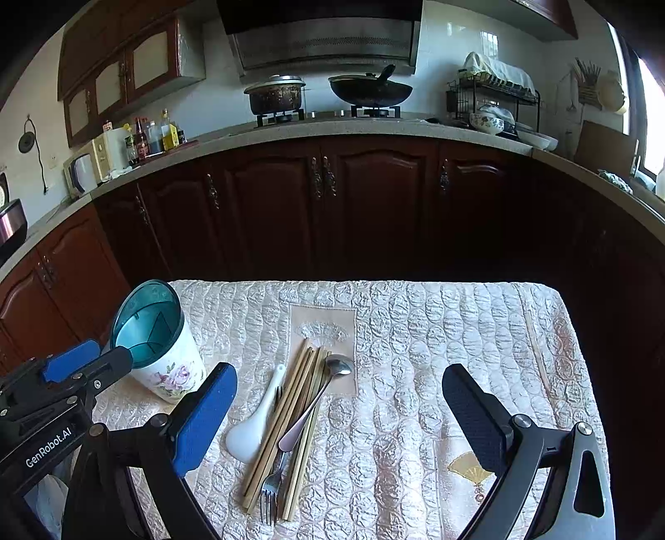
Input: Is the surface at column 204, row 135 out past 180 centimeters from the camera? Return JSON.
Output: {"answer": false}
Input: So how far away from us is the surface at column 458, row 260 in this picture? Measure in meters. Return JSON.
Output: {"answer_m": 0.977}
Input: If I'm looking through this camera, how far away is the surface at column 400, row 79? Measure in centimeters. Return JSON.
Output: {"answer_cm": 93.6}
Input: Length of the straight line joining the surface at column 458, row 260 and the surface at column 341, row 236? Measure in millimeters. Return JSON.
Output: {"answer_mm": 497}
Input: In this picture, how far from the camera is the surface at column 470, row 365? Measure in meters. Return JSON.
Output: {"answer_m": 0.323}
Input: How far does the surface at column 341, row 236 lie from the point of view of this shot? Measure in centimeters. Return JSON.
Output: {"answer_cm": 95.2}
